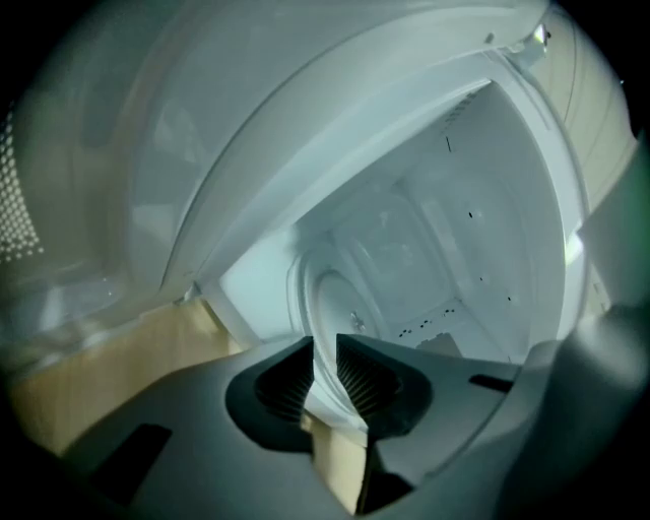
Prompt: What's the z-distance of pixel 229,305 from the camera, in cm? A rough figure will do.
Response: 9 cm

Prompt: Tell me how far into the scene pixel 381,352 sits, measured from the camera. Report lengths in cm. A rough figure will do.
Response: 7 cm

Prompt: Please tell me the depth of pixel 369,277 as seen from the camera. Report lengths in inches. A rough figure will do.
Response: 13 in

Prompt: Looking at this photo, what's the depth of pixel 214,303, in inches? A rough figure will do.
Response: 3 in

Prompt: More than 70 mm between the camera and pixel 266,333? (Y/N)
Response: Y

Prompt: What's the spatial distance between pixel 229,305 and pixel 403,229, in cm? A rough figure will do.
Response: 30 cm

